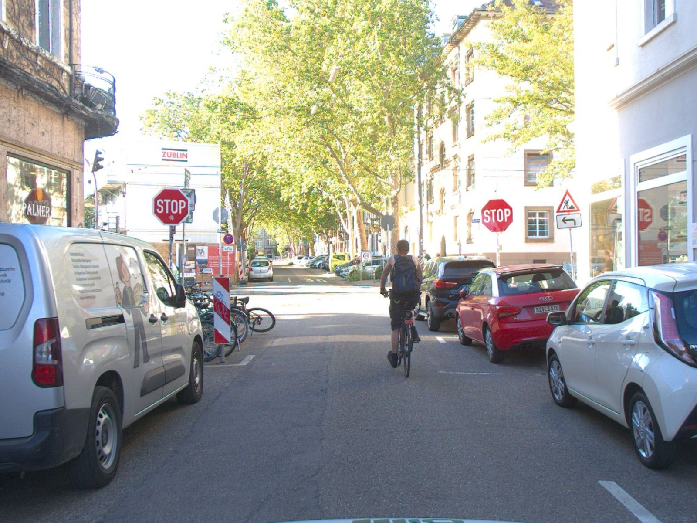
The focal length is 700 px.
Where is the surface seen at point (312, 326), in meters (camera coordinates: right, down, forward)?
(-0.85, 1.46, 16.71)

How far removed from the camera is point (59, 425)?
4.36 meters

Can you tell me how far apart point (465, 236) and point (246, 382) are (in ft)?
122

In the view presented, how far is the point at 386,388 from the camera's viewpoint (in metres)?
8.52

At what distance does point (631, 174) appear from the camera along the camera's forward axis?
565 inches

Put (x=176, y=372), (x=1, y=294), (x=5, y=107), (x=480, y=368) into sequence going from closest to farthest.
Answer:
(x=1, y=294), (x=176, y=372), (x=480, y=368), (x=5, y=107)

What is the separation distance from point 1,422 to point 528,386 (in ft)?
20.4

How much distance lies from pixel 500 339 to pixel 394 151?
28317mm

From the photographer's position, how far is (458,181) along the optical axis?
156ft

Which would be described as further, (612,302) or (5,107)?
(5,107)

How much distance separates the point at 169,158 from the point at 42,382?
142ft

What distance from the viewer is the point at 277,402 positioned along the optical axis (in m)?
7.73

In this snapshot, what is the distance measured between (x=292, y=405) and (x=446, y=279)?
8665 millimetres

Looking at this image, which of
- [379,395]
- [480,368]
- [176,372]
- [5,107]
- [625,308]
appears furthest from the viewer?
[5,107]

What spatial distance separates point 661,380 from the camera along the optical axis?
5090 millimetres

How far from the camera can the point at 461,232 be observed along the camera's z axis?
4589cm

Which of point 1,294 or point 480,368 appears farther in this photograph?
point 480,368

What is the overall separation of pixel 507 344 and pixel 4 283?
775cm

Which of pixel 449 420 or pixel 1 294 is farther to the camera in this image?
pixel 449 420

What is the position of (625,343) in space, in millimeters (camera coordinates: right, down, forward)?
(2295, 651, 5766)

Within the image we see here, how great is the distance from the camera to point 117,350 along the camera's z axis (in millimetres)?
5232

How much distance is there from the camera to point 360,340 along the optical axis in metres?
13.5

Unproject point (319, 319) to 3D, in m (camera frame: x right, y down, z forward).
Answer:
(-0.77, 1.45, 18.49)
